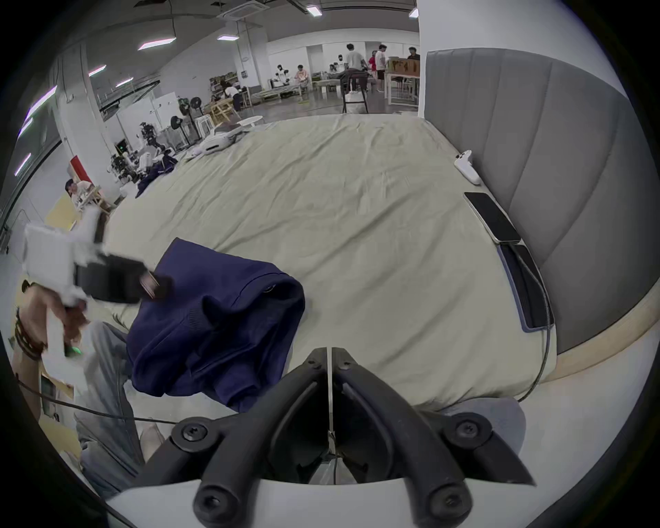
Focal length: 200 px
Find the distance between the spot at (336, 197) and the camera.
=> 36.5 centimetres
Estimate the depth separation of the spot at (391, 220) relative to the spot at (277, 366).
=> 11.8 centimetres
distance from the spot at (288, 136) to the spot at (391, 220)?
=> 59.2 centimetres
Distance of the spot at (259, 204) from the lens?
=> 38.5 centimetres
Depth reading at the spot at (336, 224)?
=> 32.2 centimetres
